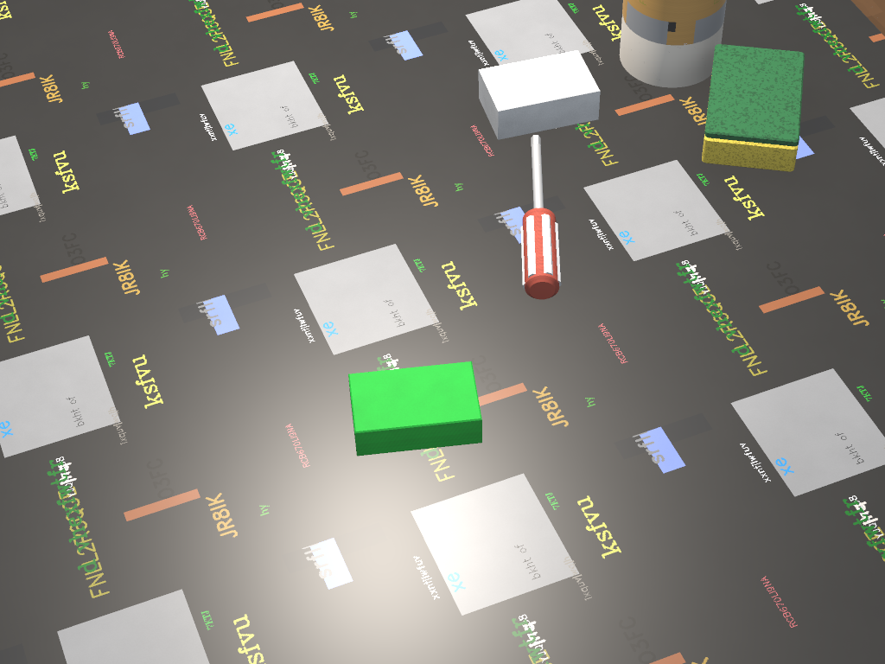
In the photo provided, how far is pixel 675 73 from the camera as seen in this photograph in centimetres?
130.5

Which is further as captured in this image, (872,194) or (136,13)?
(136,13)

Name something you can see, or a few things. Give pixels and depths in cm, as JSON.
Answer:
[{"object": "screwdriver", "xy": [539, 239], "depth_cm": 117.5}, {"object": "sponge", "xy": [754, 108], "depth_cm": 125.0}]

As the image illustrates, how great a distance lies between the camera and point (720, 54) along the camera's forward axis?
129.2 cm

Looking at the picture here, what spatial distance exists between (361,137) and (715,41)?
0.27 metres

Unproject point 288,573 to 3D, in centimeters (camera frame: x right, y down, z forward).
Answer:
(-9.0, 14.1, 102.5)

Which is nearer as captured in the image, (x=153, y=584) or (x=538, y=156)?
(x=153, y=584)

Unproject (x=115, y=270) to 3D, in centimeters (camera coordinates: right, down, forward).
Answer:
(-22.4, -4.2, 119.6)

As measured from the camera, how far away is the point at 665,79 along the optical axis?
131.0cm

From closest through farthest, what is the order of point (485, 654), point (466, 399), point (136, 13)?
point (485, 654) → point (466, 399) → point (136, 13)

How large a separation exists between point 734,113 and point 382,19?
0.987ft

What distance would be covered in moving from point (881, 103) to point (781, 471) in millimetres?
363

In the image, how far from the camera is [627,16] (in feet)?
4.25

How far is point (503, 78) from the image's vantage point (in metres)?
1.28

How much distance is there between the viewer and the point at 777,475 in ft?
3.50

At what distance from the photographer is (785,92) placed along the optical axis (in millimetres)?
1261

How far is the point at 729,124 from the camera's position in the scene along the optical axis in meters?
1.24

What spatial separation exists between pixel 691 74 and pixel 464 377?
354 millimetres
